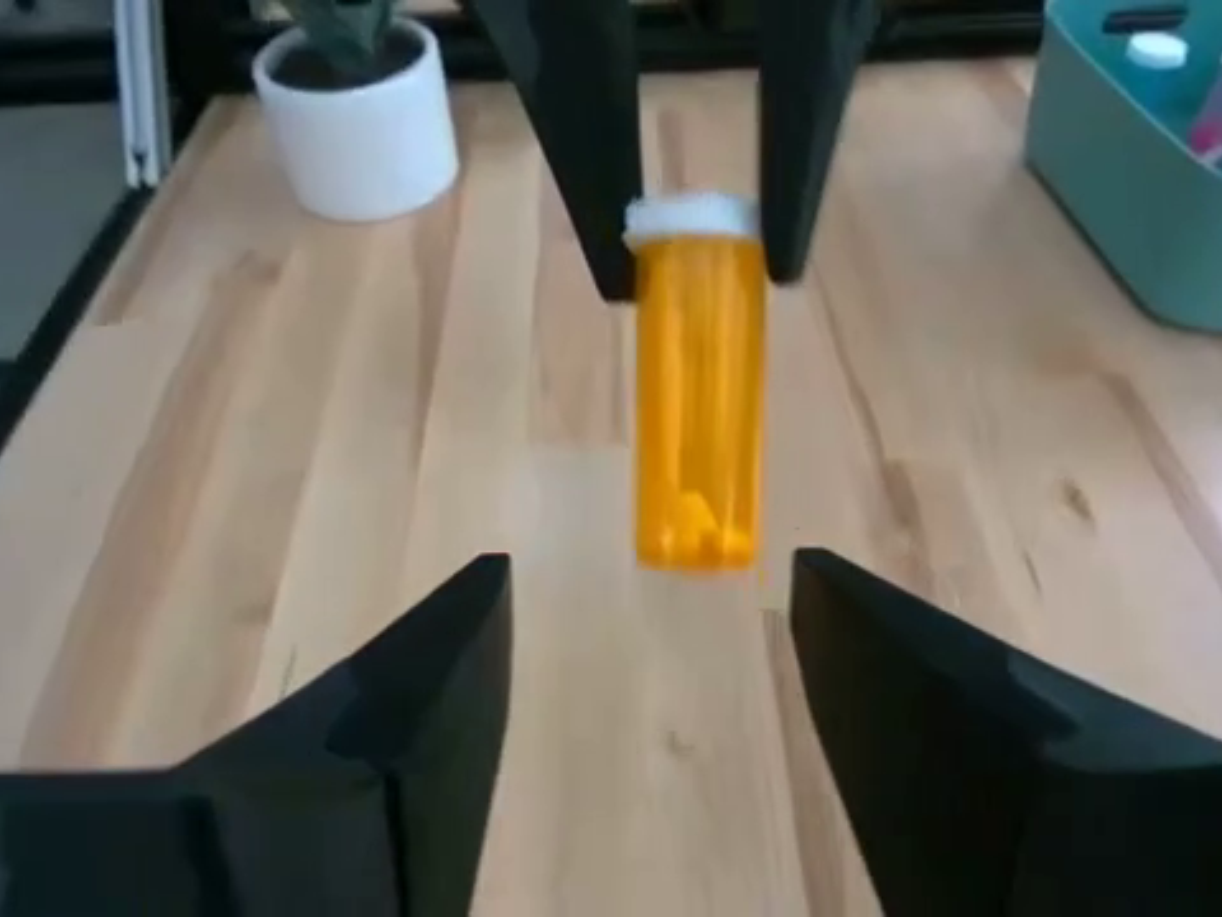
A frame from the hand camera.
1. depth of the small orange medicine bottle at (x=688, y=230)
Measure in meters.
0.133
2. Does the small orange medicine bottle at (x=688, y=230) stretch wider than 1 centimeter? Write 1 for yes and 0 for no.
1
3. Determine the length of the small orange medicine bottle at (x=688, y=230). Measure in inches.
2.4
